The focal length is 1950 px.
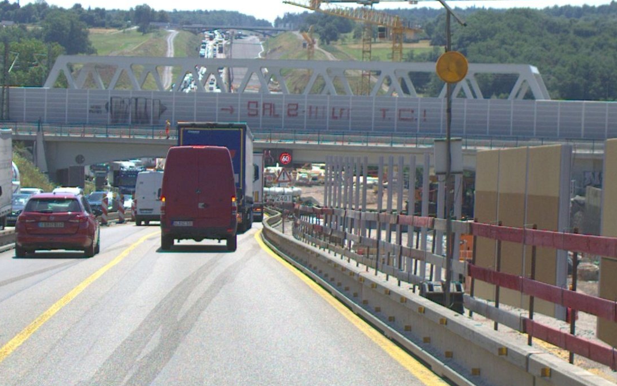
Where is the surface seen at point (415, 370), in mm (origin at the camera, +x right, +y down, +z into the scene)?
(902, 1485, 16475)

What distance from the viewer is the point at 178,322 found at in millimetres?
21750

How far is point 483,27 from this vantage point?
69.3 feet

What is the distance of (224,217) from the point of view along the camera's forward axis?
48.6 meters

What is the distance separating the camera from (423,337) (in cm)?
1852

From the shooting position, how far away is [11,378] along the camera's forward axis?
1515cm

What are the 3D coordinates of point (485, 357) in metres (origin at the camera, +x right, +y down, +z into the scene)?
(1.34, 1.24, 14.83)

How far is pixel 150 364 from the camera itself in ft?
54.8

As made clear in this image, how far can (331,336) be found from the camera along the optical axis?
66.3 ft

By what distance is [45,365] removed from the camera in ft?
53.8

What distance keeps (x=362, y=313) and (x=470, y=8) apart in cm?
453

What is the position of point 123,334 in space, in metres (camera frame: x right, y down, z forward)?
(-1.90, 1.44, 19.94)

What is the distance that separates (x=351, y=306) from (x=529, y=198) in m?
29.2

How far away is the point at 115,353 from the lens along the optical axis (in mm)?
17790

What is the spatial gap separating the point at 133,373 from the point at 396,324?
5395mm
